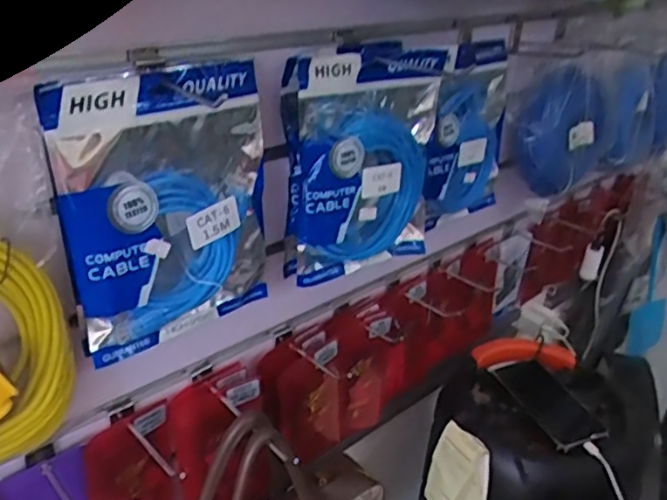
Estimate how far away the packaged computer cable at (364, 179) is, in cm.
61.8
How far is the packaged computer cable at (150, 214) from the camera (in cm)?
50.5
